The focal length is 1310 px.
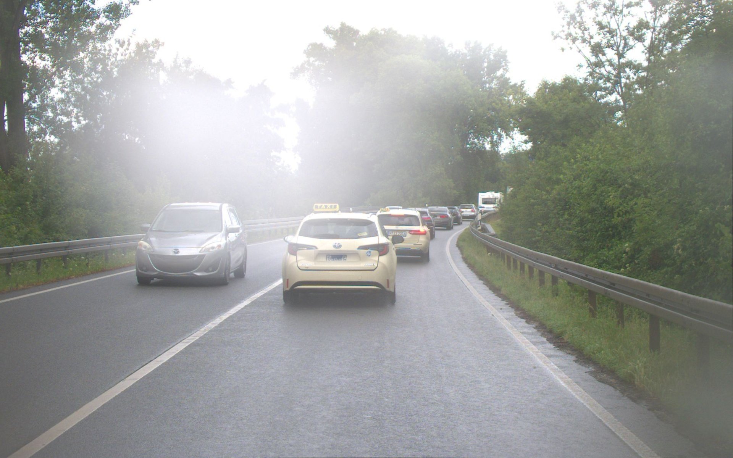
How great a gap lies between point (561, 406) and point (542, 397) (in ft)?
1.55

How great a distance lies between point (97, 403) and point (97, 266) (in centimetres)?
2004

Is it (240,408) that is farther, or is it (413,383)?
(413,383)

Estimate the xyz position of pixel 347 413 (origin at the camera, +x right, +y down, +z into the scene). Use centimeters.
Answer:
(-13, 141, 981)

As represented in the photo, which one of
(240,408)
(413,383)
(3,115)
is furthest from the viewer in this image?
(3,115)

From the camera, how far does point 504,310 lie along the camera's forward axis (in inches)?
777

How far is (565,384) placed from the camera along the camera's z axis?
11.6 metres

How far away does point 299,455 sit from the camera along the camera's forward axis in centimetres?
834

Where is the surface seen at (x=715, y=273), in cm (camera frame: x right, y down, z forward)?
(458, 63, 1703)

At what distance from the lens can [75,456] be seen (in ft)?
26.6

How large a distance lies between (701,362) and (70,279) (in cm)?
1627

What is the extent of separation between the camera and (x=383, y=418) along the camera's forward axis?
9622mm

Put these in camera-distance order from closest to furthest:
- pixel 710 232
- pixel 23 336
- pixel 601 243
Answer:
pixel 23 336 → pixel 710 232 → pixel 601 243

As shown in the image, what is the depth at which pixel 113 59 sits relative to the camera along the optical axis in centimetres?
5687

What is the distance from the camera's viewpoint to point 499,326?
55.7ft

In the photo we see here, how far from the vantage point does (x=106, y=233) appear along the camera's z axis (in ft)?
119

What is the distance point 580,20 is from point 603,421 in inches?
1636

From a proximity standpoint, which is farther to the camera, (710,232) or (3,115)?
(3,115)

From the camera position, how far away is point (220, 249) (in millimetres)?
25642

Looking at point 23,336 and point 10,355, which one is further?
point 23,336

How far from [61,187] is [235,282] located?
1219 cm

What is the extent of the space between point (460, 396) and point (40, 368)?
430 centimetres

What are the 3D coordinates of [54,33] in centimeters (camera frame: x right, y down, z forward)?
(-1304, -803, 5518)
